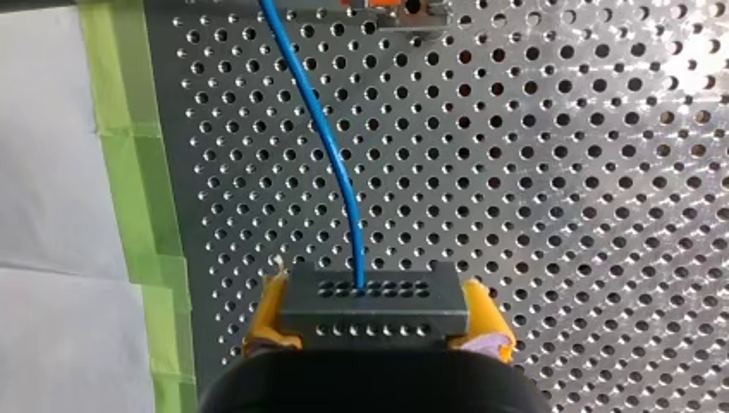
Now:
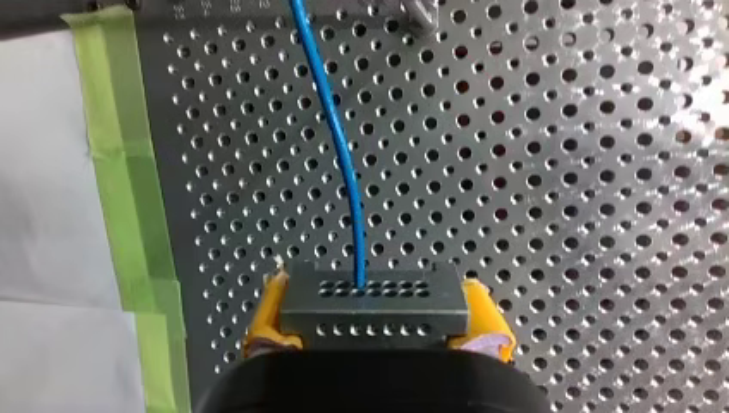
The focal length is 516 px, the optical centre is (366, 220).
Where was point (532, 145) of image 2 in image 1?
[526, 150]
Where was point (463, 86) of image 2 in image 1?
[465, 90]
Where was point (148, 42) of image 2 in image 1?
[157, 23]
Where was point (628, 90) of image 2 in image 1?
[617, 104]
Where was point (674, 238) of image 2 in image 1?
[647, 241]
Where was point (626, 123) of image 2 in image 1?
[613, 134]
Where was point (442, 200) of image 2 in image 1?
[440, 195]
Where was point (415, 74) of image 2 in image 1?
[420, 75]
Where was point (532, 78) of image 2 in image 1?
[530, 87]
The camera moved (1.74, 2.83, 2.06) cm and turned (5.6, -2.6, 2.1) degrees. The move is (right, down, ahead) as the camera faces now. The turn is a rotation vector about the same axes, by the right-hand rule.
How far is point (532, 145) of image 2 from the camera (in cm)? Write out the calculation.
In image 1: (526, 150)
Lens distortion: small
Without the rotation = (526, 150) rotated by (-5.6, 2.6, -2.1) degrees = (549, 194)
Disparity in y = 194 − 145 = 49 px
Pixels from centre = 194 − 220 = -26 px
Depth = (focal length × move down − pixels from centre × move ahead) ÷ disparity = (516 × 2.83 − (-26) × 2.06) ÷ 49 = (1460.28 − (-53.56)) ÷ 49 = 1513.84 ÷ 49 = 30.9 cm
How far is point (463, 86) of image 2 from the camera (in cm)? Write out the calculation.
In image 1: (465, 90)
Lens distortion: small
Without the rotation = (465, 90) rotated by (-5.6, 2.6, -2.1) degrees = (483, 138)
Disparity in y = 138 − 86 = 52 px
Pixels from centre = 138 − 220 = -82 px
Depth = (focal length × move down − pixels from centre × move ahead) ÷ disparity = (516 × 2.83 − (-82) × 2.06) ÷ 52 = (1460.28 − (-168.92)) ÷ 52 = 1629.2 ÷ 52 = 31.3 cm
